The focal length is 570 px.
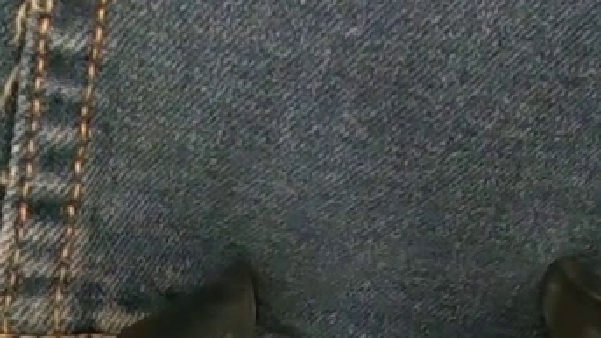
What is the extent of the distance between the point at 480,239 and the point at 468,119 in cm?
2.3

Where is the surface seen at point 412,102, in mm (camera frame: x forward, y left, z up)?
(105, -21, 12)

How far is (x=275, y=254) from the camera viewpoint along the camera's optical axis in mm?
112

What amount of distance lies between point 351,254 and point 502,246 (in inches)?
1.14

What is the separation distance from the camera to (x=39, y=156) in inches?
4.39

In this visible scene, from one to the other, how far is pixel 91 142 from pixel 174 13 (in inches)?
1.15

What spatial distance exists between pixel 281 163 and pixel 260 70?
18 mm

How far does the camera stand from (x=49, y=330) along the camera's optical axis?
0.116m

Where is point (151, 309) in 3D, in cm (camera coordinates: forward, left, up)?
(11.4, 2.9, -2.8)

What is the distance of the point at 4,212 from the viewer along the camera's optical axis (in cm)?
11.2

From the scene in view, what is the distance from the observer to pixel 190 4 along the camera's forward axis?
107mm

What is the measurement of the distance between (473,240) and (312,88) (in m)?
0.042

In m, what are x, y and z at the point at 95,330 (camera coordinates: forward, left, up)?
(0.116, 0.041, -0.032)

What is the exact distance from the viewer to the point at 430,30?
103 millimetres

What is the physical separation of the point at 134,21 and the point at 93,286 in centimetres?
5.2

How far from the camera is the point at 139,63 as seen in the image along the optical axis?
11.0 centimetres

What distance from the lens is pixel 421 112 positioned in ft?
0.345

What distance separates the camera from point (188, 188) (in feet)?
0.367
